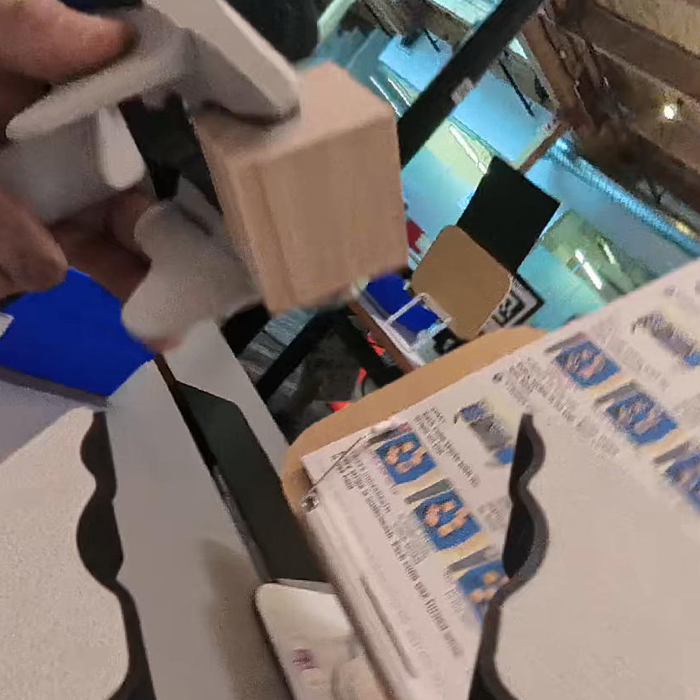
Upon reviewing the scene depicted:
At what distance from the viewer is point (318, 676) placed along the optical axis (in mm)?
467

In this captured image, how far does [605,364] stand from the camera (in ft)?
1.62

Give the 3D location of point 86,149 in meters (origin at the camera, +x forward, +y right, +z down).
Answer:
(0.212, -0.081, -0.059)

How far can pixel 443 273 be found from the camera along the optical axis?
2196 millimetres

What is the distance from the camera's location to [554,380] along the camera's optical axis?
492 millimetres

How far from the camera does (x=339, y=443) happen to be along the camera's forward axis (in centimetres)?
48.9

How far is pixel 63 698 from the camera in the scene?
6.4 centimetres

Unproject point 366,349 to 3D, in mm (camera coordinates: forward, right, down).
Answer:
(2284, 43, 13)

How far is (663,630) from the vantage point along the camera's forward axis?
3.01 inches

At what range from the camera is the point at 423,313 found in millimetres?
2354

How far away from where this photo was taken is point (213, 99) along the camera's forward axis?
6.82 inches
